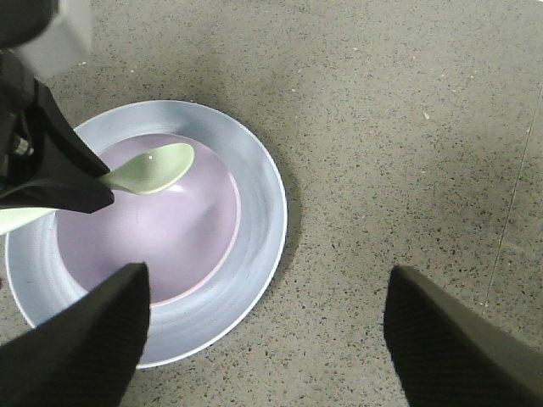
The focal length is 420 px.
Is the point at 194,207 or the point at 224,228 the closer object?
the point at 224,228

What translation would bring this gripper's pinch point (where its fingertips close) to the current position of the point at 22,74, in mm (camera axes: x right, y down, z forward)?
(-119, -84, 80)

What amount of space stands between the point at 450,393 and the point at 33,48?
166mm

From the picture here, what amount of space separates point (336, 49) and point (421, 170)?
0.528 ft

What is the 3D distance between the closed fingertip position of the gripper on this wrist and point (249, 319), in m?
0.211

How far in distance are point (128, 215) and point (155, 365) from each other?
0.410ft

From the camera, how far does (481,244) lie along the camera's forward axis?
337 millimetres

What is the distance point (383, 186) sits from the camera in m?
0.365

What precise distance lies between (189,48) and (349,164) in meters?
0.217

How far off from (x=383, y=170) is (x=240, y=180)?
0.126 meters

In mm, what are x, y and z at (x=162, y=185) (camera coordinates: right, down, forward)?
(-71, -2, 267)

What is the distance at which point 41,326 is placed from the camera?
82mm

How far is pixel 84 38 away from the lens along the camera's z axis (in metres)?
0.157

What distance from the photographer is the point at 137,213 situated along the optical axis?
35.6 cm

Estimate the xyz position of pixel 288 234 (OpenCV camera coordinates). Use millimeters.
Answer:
(13, 39, 348)

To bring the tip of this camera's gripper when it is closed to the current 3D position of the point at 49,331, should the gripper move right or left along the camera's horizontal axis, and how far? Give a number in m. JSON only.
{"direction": "left", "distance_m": 0.042}

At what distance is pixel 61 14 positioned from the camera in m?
0.146

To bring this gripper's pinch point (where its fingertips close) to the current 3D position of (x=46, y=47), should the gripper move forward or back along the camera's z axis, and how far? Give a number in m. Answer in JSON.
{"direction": "forward", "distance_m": 0.033}

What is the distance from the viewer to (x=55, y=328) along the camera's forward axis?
0.081 metres

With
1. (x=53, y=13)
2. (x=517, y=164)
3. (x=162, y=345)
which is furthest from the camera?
(x=517, y=164)

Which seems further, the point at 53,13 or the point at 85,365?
the point at 53,13

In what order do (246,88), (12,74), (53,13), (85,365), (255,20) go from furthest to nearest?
(255,20), (246,88), (12,74), (53,13), (85,365)

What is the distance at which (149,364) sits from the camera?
0.944ft

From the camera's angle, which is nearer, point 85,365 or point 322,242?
point 85,365

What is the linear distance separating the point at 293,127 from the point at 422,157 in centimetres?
12.0

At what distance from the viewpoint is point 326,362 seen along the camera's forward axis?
0.302 metres

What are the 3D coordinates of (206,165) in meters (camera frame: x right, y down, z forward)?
(-0.053, -0.018, 0.331)
